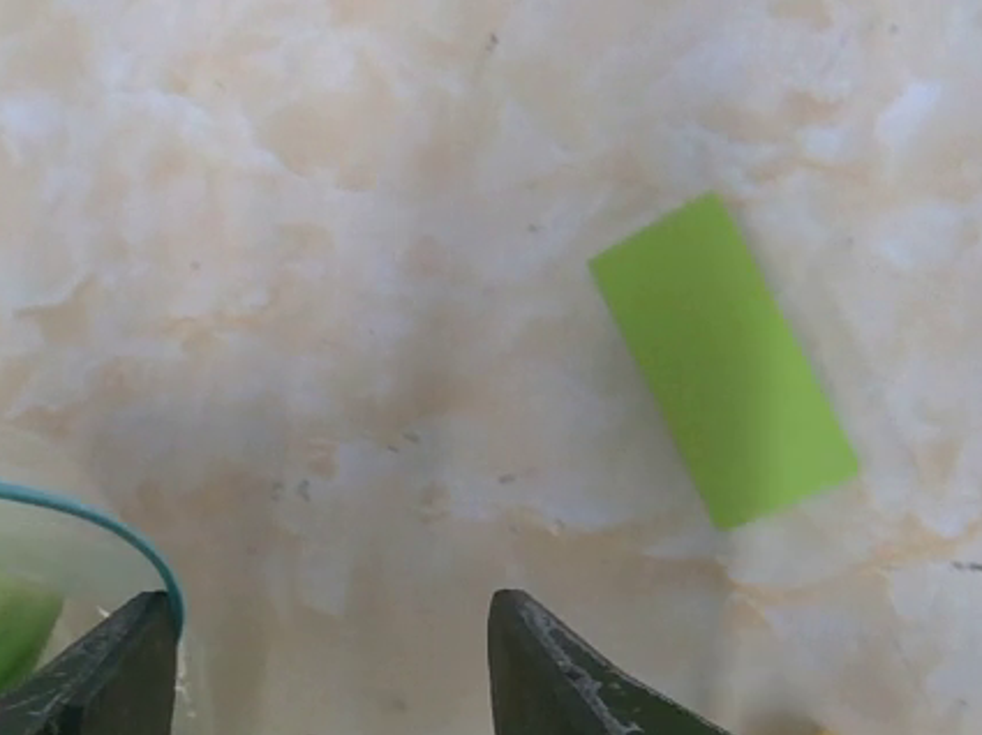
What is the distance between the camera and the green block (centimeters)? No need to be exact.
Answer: 17
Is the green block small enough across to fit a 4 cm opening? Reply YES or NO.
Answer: YES
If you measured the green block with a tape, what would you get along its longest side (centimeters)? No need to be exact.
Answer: 5
